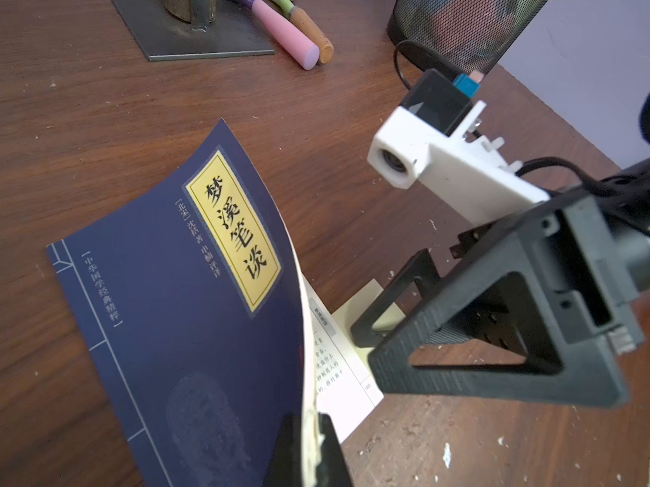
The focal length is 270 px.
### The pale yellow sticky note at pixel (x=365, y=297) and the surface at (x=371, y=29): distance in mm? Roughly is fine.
Approx. 424 mm

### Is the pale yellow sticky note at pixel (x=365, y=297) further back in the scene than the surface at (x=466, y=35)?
Nope

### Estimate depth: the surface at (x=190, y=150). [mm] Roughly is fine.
Approx. 221 mm

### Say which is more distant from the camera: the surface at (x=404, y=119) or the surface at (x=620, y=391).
The surface at (x=404, y=119)

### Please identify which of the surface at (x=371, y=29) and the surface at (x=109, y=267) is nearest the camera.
The surface at (x=109, y=267)

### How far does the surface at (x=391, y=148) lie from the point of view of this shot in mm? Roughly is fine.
Approx. 137 mm

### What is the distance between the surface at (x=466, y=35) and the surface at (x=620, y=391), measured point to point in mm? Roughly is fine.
Approx. 454 mm

